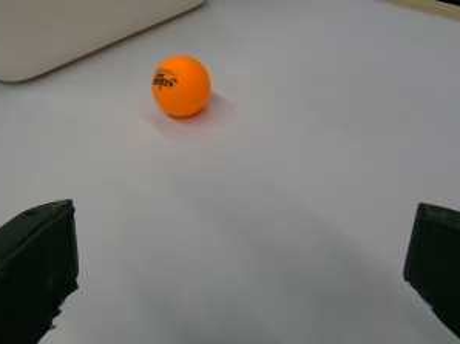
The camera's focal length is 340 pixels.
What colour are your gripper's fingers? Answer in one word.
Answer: Black
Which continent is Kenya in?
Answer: Kenya is in Africa.
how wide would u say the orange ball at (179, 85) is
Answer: 3.8cm
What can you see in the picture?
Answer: An orange ball with dark printing on it rests on a plain pale surface, with part of a whitish object behind it and two dark gripper fingers at the sides.
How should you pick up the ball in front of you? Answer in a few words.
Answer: Gently, without squeezing it hard.
